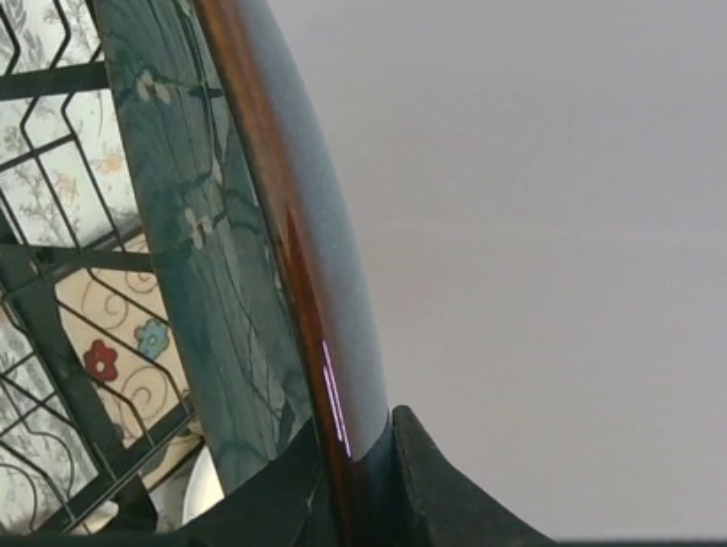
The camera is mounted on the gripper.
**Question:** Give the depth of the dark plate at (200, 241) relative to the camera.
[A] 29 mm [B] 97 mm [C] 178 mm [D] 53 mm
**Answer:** C

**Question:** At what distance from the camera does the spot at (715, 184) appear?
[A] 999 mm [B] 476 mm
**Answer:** B

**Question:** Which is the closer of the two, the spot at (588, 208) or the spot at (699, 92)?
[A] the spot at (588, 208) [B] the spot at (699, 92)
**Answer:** B

